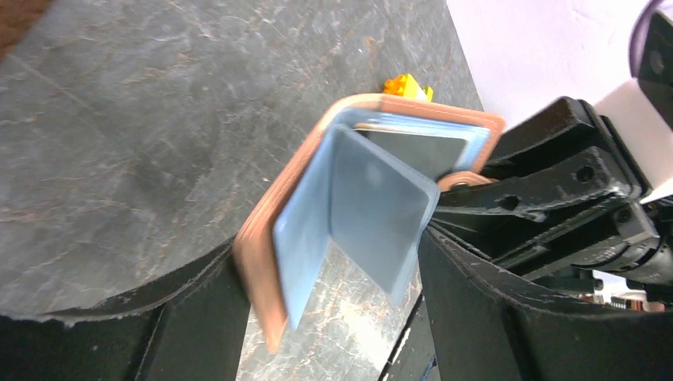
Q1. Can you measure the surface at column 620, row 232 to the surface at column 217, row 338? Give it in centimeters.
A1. 16.5 cm

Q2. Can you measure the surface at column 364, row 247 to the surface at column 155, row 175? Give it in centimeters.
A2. 13.4 cm

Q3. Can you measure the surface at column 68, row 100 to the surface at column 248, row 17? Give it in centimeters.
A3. 14.1 cm

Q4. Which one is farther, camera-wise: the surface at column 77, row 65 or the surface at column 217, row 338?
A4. the surface at column 77, row 65

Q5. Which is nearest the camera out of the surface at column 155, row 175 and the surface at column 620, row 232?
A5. the surface at column 620, row 232

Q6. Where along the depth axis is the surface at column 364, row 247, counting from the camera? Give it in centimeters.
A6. 15.8 cm

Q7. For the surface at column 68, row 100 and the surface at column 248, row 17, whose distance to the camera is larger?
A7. the surface at column 248, row 17

